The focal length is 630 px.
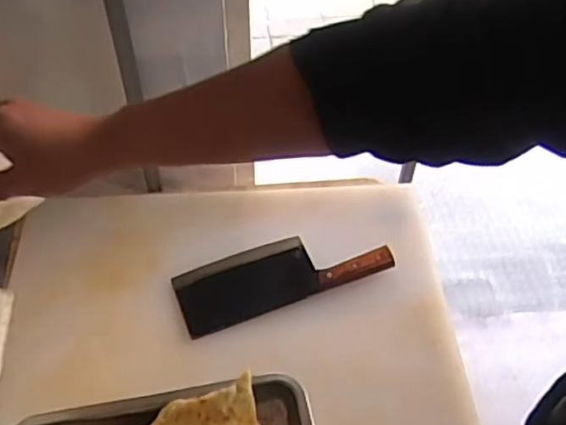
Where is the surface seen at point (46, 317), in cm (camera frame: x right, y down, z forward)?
(-30.5, 13.5, 82.3)

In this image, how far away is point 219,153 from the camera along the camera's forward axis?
514 mm

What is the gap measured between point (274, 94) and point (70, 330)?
503 mm

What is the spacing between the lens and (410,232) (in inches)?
36.49

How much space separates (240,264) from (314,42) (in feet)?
1.604

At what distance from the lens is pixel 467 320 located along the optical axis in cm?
176.8

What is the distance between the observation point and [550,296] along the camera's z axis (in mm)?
1904

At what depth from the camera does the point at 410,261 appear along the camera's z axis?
2.975 ft

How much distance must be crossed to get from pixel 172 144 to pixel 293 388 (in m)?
0.368

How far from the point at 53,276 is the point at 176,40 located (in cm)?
61.9

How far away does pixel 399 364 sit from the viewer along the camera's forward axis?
849 millimetres

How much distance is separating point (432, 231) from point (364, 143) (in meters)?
1.432

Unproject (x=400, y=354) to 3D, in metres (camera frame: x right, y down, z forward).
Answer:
(0.160, 0.192, 0.856)

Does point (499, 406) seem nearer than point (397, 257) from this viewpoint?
No

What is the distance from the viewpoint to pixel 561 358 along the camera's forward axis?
178.0 cm

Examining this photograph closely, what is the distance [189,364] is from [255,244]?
0.197m

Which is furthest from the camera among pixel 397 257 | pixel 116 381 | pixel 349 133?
pixel 397 257

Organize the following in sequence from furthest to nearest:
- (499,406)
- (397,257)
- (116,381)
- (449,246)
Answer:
(449,246), (499,406), (397,257), (116,381)

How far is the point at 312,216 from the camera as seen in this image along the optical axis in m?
0.947

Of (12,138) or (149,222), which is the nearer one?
(12,138)

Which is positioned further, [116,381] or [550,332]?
[550,332]

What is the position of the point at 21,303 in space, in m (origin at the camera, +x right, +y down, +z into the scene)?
(-0.335, 0.116, 0.821)

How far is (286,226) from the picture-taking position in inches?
36.95
